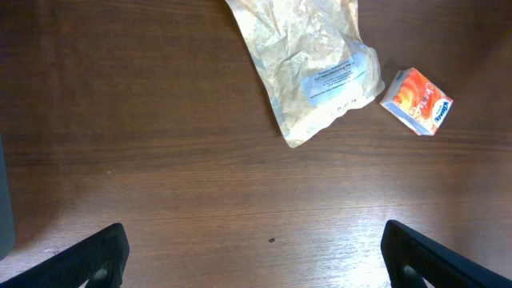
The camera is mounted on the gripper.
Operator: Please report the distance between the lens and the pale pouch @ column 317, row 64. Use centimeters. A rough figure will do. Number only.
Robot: 28
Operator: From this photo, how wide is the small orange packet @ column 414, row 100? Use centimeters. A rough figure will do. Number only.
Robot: 8
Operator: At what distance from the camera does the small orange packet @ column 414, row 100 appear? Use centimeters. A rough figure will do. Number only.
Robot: 31
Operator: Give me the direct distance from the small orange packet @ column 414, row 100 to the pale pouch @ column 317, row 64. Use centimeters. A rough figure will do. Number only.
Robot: 13
